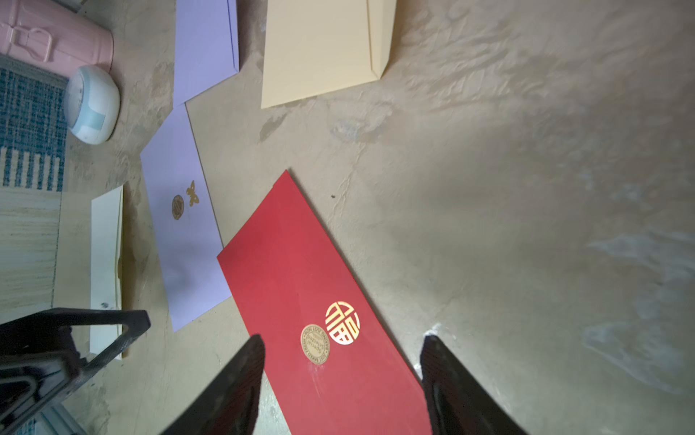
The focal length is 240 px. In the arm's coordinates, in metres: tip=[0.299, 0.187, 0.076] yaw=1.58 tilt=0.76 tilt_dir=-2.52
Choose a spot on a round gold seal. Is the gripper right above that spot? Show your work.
Round gold seal: at (315, 337)
Spot straight below the gripper: (393, 318)
Error right in the picture ≈ -0.059 m
Error up in the picture ≈ -0.020 m
Picture right, in the arm's axes = (cos(yaw), sin(yaw)) = (cos(1.58), sin(1.58)) = (-0.009, 1.000)
Picture up, in the arm's axes = (-sin(yaw), cos(yaw)) = (-1.000, -0.009)
Move = error right · picture right + error up · picture up = -0.059 · (-0.009, 1.000) + (-0.020) · (-1.000, -0.009) = (0.021, -0.059) m
Goal = tip + move = (0.299, 0.187) + (0.021, -0.059) = (0.320, 0.128) m
Length of the move = √(0.021² + (-0.059)²) = 0.063 m
Lined up (within 0.02 m)? 0.063 ≥ 0.02, so no
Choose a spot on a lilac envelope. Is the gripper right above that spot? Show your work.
Lilac envelope: at (189, 242)
Spot straight below the gripper: (393, 318)
Error right in the picture ≈ -0.220 m
Error up in the picture ≈ 0.045 m
Picture right, in the arm's axes = (cos(yaw), sin(yaw)) = (cos(1.58), sin(1.58)) = (-0.009, 1.000)
Picture up, in the arm's axes = (-sin(yaw), cos(yaw)) = (-1.000, -0.009)
Move = error right · picture right + error up · picture up = -0.220 · (-0.009, 1.000) + 0.045 · (-1.000, -0.009) = (-0.043, -0.220) m
Goal = tip + move = (0.299, 0.187) + (-0.043, -0.220) = (0.256, -0.033) m
Length of the move = √((-0.043)² + (-0.220)²) = 0.224 m
Lined up (within 0.02 m)? 0.224 ≥ 0.02, so no
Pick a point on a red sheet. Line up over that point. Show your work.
Red sheet: at (288, 277)
Spot straight below the gripper: (393, 318)
Error right in the picture ≈ -0.084 m
Error up in the picture ≈ 0.019 m
Picture right, in the arm's axes = (cos(yaw), sin(yaw)) = (cos(1.58), sin(1.58)) = (-0.009, 1.000)
Picture up, in the arm's axes = (-sin(yaw), cos(yaw)) = (-1.000, -0.009)
Move = error right · picture right + error up · picture up = -0.084 · (-0.009, 1.000) + 0.019 · (-1.000, -0.009) = (-0.018, -0.084) m
Goal = tip + move = (0.299, 0.187) + (-0.018, -0.084) = (0.281, 0.103) m
Length of the move = √((-0.018)² + (-0.084)²) = 0.086 m
Lined up before the move (within 0.02 m)? 0.086 ≥ 0.02, so no
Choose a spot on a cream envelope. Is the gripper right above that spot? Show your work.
Cream envelope: at (327, 40)
Spot straight below the gripper: (393, 318)
Error right in the picture ≈ -0.044 m
Error up in the picture ≈ 0.184 m
Picture right, in the arm's axes = (cos(yaw), sin(yaw)) = (cos(1.58), sin(1.58)) = (-0.009, 1.000)
Picture up, in the arm's axes = (-sin(yaw), cos(yaw)) = (-1.000, -0.009)
Move = error right · picture right + error up · picture up = -0.044 · (-0.009, 1.000) + 0.184 · (-1.000, -0.009) = (-0.184, -0.046) m
Goal = tip + move = (0.299, 0.187) + (-0.184, -0.046) = (0.115, 0.141) m
Length of the move = √((-0.184)² + (-0.046)²) = 0.190 m
Lined up (within 0.02 m)? 0.190 ≥ 0.02, so no
